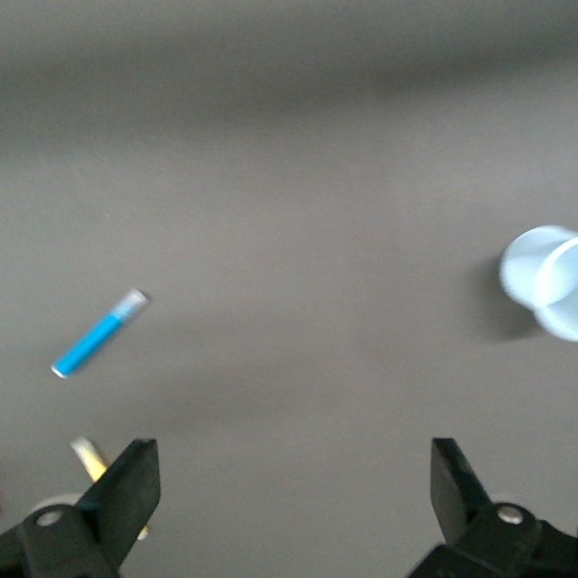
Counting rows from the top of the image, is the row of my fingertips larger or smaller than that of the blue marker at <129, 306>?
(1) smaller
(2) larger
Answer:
2
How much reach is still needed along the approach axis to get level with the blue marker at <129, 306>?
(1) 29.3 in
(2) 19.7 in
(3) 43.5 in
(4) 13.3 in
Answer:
4
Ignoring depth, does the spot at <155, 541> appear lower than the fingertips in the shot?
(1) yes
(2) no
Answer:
1
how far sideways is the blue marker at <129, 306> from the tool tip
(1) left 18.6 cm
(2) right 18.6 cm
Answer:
1
